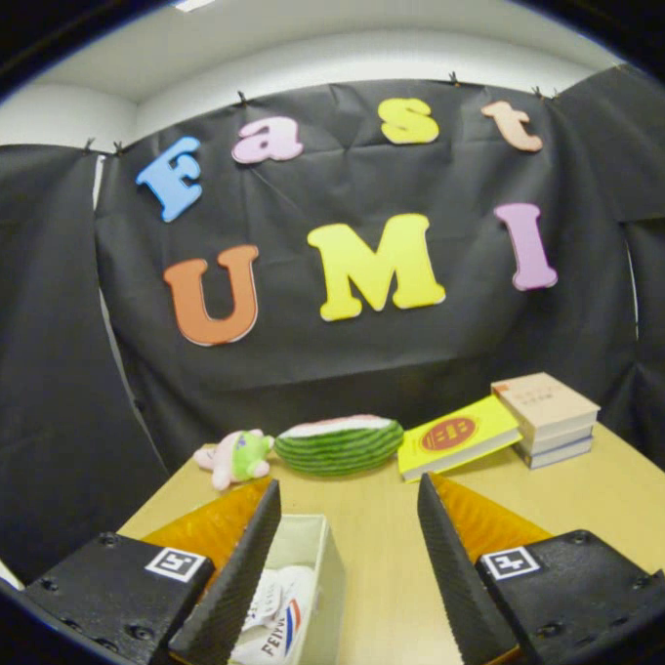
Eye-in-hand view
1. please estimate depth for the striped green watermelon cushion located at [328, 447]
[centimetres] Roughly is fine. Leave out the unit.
63
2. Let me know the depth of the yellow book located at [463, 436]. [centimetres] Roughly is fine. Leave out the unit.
63
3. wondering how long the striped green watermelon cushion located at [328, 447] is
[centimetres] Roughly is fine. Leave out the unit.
28
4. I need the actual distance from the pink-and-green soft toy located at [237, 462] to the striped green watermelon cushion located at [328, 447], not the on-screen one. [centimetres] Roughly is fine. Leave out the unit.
21
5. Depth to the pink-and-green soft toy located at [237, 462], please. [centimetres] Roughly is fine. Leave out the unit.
63
